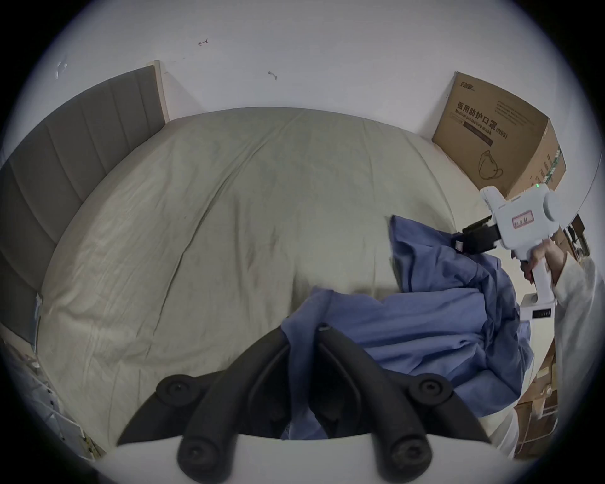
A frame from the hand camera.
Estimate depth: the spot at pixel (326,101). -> about 67.5 centimetres
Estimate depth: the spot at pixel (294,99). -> about 66.8 centimetres
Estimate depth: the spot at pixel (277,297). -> about 19.0 centimetres
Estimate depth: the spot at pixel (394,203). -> about 31.1 centimetres
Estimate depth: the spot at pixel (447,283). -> about 20.2 centimetres
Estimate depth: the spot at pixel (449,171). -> about 50.3 centimetres
